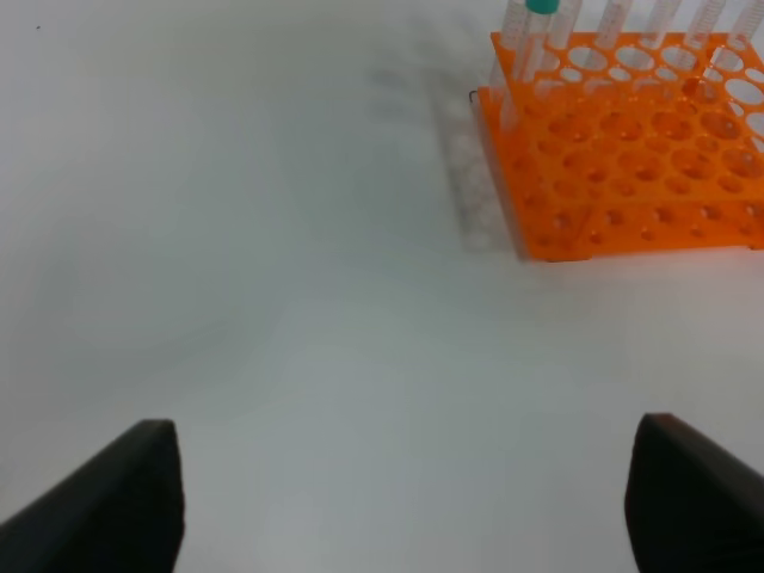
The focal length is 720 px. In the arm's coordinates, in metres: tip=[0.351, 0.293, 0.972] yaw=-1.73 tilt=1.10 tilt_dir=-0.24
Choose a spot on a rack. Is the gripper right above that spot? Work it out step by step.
Rack: pixel (621, 167)
Spot straight below the gripper: below the image
Error right in the image ≈ 0.172 m
Error up in the image ≈ 0.293 m
Image right, in the arm's axes = (cos(yaw), sin(yaw)) = (cos(-1.73), sin(-1.73)) = (-0.159, -0.987)
Image up, in the arm's axes = (-sin(yaw), cos(yaw)) = (0.987, -0.159)
Move = error right * image right + error up * image up = 0.172 * (-0.159, -0.987) + 0.293 * (0.987, -0.159) = (0.262, -0.216) m
New position = tip + move = (0.351, 0.293) + (0.262, -0.216) = (0.613, 0.077) m
Distance to move = sqrt(0.262^2 + (-0.216)^2) = 0.340 m
Lined up (within 0.02 m)? 0.340 >= 0.02, so no
